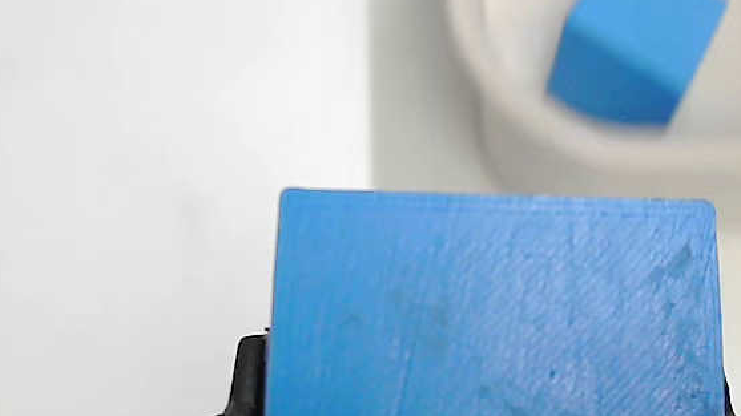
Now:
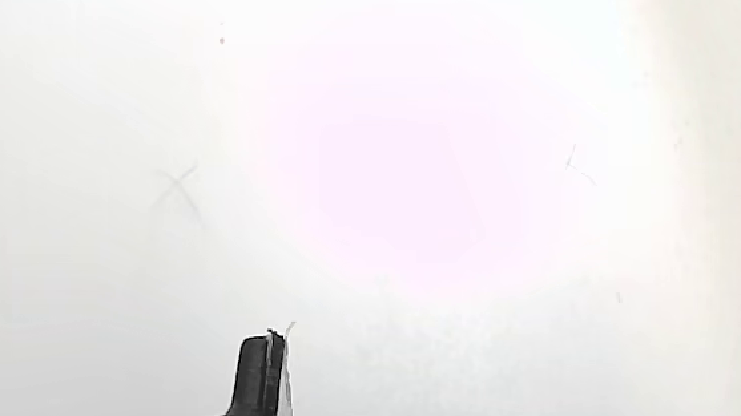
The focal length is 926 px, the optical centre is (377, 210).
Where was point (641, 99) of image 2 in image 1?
out of view
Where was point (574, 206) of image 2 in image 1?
out of view
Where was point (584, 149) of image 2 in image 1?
out of view
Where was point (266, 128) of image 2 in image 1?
out of view
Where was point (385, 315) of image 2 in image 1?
out of view
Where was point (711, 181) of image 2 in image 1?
out of view
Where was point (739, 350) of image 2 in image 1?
out of view
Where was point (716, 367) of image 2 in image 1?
out of view
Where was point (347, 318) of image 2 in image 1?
out of view
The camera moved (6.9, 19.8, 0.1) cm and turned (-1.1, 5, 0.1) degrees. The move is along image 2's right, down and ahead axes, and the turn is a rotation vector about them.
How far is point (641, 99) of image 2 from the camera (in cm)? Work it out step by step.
Match in image 1: out of view, so can't triangulate
Depth ≈ 28.4 cm
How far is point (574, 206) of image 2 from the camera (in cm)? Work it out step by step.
Match in image 1: out of view, so can't triangulate
Depth ≈ 26.4 cm
